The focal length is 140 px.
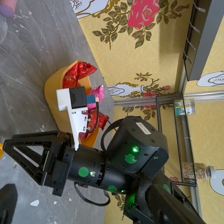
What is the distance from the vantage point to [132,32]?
62.4 centimetres

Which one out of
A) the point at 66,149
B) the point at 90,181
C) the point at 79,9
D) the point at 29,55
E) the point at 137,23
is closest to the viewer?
the point at 66,149

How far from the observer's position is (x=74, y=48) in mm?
488

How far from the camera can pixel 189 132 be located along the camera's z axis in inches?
32.70

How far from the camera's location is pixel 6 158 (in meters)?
0.219

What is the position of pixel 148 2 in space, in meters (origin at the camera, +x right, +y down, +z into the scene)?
(0.119, -0.354, 0.527)

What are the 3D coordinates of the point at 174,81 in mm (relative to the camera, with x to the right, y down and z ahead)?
(330, -158, 884)

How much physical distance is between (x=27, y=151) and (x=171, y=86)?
0.873m

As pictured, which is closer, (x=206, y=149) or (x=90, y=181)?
(x=90, y=181)

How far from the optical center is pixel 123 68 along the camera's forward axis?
79.6 centimetres

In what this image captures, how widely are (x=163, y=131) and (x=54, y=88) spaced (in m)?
0.767

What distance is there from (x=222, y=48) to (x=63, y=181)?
31.35 inches

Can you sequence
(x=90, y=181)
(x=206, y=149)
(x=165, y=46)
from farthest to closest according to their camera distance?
(x=206, y=149)
(x=165, y=46)
(x=90, y=181)

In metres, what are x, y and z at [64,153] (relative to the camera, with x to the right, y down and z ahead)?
(-0.063, 0.052, 0.178)

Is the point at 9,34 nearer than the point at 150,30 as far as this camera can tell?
Yes

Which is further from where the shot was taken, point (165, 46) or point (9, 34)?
point (165, 46)

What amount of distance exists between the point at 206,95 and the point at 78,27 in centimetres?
80.0

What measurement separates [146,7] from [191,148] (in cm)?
60.3

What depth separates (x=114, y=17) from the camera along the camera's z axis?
563mm

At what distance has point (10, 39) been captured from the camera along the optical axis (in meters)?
0.238

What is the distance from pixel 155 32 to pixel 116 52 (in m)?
0.173

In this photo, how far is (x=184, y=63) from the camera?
2.247 ft

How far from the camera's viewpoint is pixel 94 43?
25.79 inches
